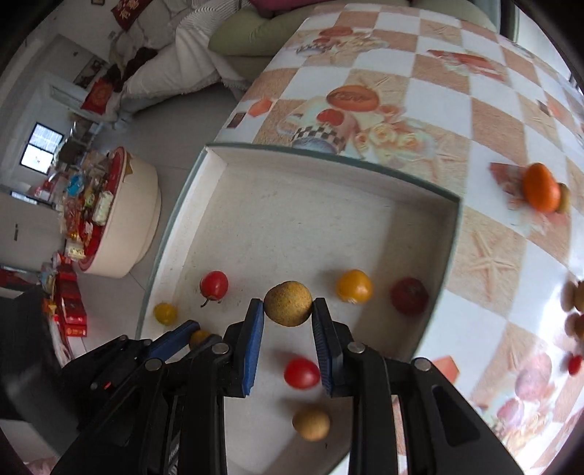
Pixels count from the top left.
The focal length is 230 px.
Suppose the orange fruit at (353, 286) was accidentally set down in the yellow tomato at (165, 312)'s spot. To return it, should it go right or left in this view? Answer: right
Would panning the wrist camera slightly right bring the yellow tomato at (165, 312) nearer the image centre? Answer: no
